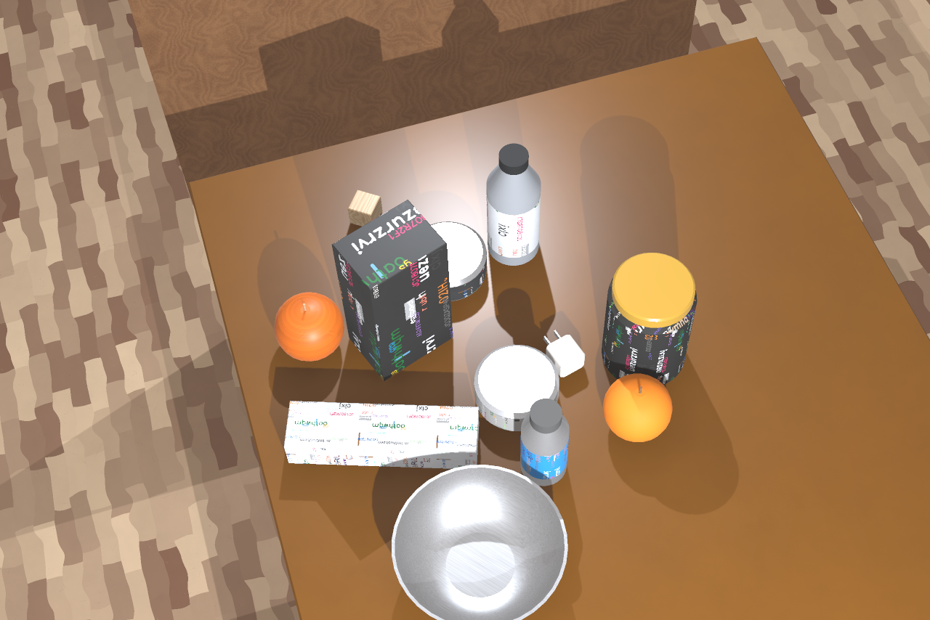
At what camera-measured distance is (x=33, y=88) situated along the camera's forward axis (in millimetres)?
2513

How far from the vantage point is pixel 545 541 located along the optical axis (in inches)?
51.97

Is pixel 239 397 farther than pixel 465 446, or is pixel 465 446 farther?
pixel 239 397

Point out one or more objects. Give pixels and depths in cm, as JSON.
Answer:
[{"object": "bottle", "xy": [513, 207], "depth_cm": 142.5}]

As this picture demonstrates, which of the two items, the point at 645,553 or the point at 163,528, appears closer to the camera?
the point at 645,553

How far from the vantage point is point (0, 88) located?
2516 millimetres

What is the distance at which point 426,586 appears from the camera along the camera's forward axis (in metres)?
1.307

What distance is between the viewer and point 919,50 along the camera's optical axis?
2506mm

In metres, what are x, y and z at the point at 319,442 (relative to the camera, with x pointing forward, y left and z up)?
(1.364, 0.142, -0.129)

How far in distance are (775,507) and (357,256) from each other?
469 mm

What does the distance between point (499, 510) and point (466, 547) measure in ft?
0.156

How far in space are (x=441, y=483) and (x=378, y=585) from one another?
0.368 feet

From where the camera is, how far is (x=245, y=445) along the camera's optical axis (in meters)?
2.122

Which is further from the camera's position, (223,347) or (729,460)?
(223,347)

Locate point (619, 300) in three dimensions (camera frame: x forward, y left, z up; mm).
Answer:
(1332, -147, 9)

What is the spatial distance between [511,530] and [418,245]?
0.942 ft

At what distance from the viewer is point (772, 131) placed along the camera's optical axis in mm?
1603

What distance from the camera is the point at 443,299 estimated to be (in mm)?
1396
